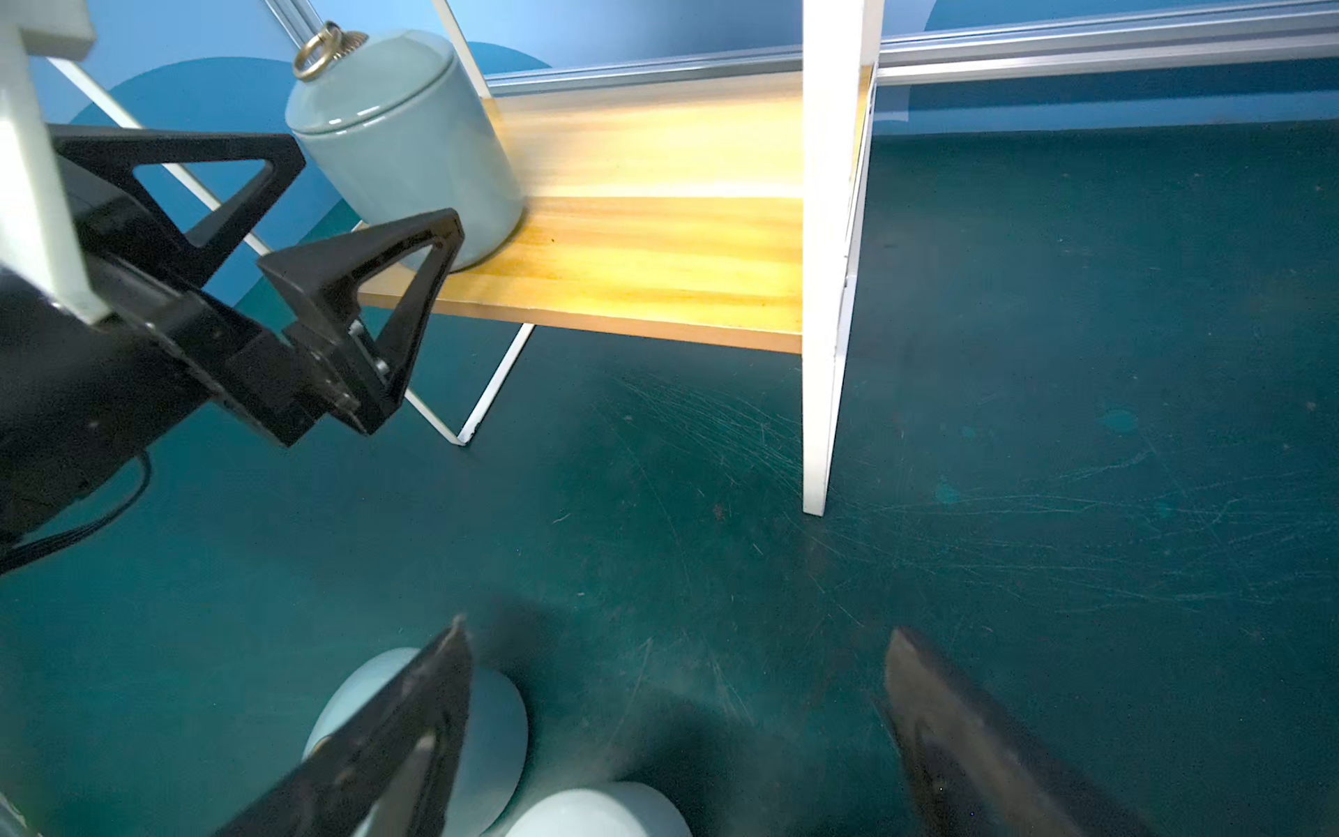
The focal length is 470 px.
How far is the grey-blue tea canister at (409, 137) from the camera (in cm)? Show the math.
Actual span ≈ 7.4 cm
Endpoints: (335, 187), (475, 93)
Span in the image = sqrt((475 - 335)^2 + (187 - 93)^2) = 169 px
Distance from the camera = focal length * actual span / span in the image = 470 * 7.4 / 169 = 20.6 cm
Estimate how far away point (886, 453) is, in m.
0.320
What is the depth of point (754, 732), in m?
0.252
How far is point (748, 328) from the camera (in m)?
0.185
